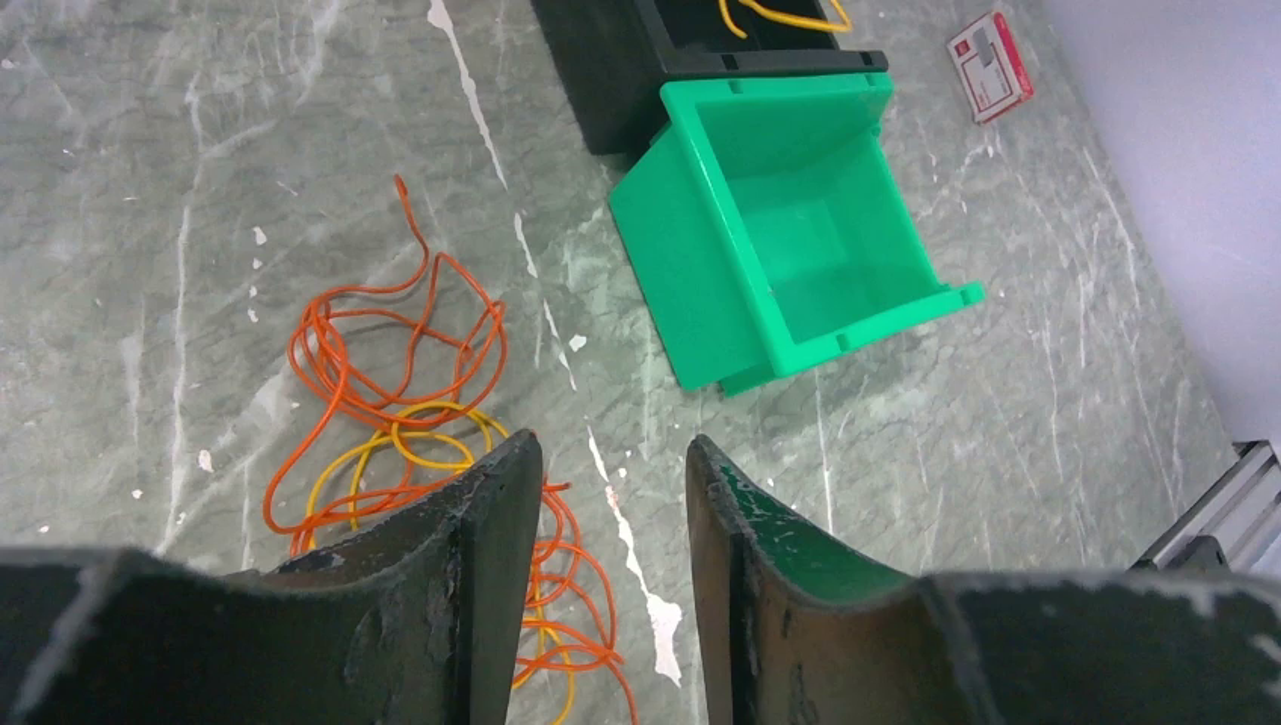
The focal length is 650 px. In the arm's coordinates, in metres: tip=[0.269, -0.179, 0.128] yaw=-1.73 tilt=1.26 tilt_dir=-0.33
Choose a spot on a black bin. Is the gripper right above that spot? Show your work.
Black bin: pixel (629, 44)
Where the gripper would land: (473, 499)
Offset right in the image ≈ 0.027 m
Offset up in the image ≈ 0.172 m
Image right, in the arm's axes = (cos(yaw), sin(yaw)) = (cos(-1.73), sin(-1.73)) = (-0.159, -0.987)
Image up, in the arm's axes = (-sin(yaw), cos(yaw)) = (0.987, -0.159)
Move = offset right × image right + offset up × image up = 0.027 × (-0.159, -0.987) + 0.172 × (0.987, -0.159) = (0.165, -0.054) m
Target = tip + move = (0.269, -0.179) + (0.165, -0.054) = (0.434, -0.233) m
Length of the move = √(0.165² + (-0.054)²) = 0.174 m
Lined up (within 0.02 m)? 0.174 ≥ 0.02, so no
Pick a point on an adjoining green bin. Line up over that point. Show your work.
Adjoining green bin: pixel (784, 271)
Where the gripper would land: (473, 499)
Offset right in the image ≈ 0.158 m
Offset up in the image ≈ 0.134 m
Image right, in the arm's axes = (cos(yaw), sin(yaw)) = (cos(-1.73), sin(-1.73)) = (-0.159, -0.987)
Image up, in the arm's axes = (-sin(yaw), cos(yaw)) = (0.987, -0.159)
Move = offset right × image right + offset up × image up = 0.158 × (-0.159, -0.987) + 0.134 × (0.987, -0.159) = (0.107, -0.177) m
Target = tip + move = (0.269, -0.179) + (0.107, -0.177) = (0.376, -0.356) m
Length of the move = √(0.107² + (-0.177)²) = 0.207 m
Lined up already (within 0.02 m)? 0.207 ≥ 0.02, so no
